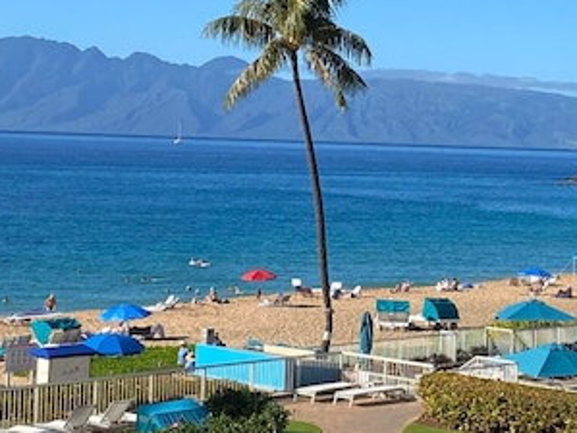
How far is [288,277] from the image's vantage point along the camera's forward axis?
210 ft

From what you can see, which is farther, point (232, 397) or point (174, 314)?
point (174, 314)

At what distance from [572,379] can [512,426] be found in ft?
20.2

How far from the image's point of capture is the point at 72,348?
941 inches

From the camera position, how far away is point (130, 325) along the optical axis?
42134 mm

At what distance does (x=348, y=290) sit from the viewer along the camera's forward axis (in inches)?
2191

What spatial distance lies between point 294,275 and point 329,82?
36071mm

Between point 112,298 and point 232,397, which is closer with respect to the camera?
point 232,397

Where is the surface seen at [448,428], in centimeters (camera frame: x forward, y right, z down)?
(2056, 273, 360)

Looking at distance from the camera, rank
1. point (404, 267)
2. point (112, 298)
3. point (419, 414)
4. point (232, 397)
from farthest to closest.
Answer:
point (404, 267) → point (112, 298) → point (419, 414) → point (232, 397)

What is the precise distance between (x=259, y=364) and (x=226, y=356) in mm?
1886

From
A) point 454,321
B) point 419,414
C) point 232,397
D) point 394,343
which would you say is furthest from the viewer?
point 454,321

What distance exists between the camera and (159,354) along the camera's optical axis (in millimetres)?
30303

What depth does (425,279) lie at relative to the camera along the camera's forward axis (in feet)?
212

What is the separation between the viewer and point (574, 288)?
5646 cm

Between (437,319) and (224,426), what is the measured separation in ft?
85.8

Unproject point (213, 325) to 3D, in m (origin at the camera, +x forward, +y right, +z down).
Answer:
(44.04, -2.66, 3.90)

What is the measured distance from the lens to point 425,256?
75392 mm

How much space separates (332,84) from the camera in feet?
98.7

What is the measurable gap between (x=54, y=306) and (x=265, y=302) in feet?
27.6

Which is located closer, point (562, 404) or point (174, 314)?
point (562, 404)

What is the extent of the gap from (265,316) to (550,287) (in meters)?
16.8

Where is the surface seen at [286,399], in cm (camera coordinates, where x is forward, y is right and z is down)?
(2348, -2, 349)
